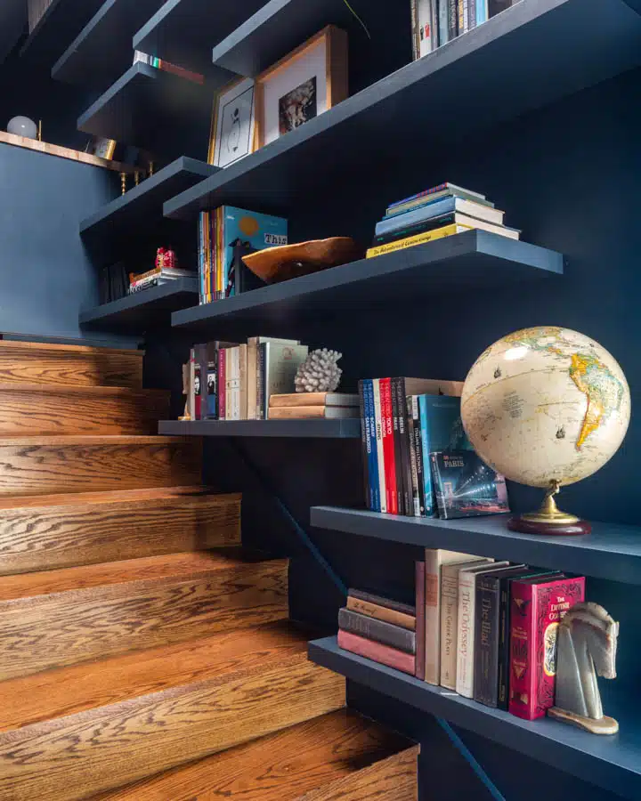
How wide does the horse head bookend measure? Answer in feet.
Roughly 0.3 feet.
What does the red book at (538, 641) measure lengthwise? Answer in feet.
Roughly 0.8 feet.
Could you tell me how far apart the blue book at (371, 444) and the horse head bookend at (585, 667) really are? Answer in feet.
Roughly 2.0 feet.
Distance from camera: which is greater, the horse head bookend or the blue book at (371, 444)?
The blue book.
